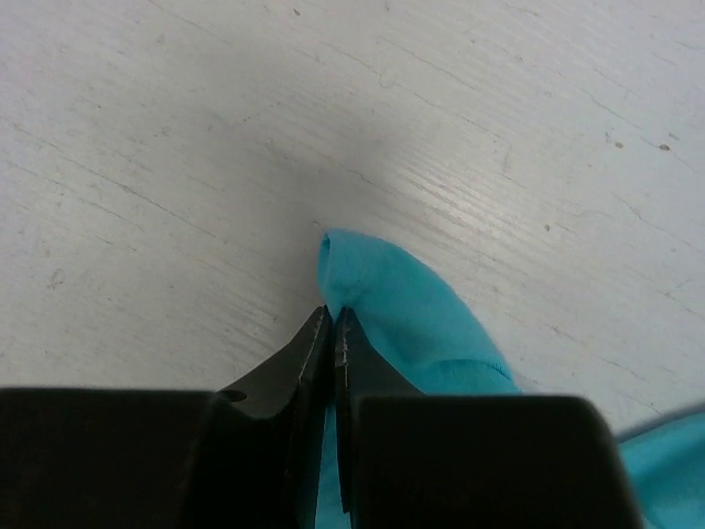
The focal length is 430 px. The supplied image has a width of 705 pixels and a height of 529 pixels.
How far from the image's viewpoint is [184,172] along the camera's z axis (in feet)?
0.462

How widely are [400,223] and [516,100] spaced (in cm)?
5.3

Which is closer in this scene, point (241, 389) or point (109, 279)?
point (241, 389)

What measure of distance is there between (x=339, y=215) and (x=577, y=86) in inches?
3.40

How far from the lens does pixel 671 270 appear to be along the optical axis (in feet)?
0.485

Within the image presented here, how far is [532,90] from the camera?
0.136 meters

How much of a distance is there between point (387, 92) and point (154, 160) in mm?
78

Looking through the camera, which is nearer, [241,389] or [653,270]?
[241,389]

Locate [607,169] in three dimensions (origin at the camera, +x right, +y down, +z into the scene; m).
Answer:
(0.084, -0.034, 0.141)

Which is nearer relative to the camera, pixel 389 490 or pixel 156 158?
pixel 389 490

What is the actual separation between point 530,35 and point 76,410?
5.97 inches

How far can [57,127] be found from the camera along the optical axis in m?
0.138

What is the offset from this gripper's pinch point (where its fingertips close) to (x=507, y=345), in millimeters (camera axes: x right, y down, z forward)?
(61, 10, 3)

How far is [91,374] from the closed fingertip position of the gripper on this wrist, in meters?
0.090

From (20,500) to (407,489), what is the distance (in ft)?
0.088

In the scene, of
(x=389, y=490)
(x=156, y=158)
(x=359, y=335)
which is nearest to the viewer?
(x=389, y=490)

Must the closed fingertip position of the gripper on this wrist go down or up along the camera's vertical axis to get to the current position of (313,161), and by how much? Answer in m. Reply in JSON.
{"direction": "up", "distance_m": 0.052}

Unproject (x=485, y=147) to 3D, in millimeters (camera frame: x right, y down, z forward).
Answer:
(43, -40, 140)

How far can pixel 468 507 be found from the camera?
0.030 metres

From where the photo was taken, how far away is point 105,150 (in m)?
0.139

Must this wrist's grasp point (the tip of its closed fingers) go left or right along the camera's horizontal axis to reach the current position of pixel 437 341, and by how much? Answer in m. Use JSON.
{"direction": "right", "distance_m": 0.034}

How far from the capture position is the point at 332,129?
0.138 m

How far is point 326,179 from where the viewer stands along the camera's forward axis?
14.1 cm

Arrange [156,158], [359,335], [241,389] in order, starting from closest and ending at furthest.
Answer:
[241,389], [359,335], [156,158]

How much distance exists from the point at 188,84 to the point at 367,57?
0.187 ft

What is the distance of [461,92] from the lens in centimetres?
13.6

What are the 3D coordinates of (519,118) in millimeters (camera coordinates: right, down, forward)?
(54, -49, 138)
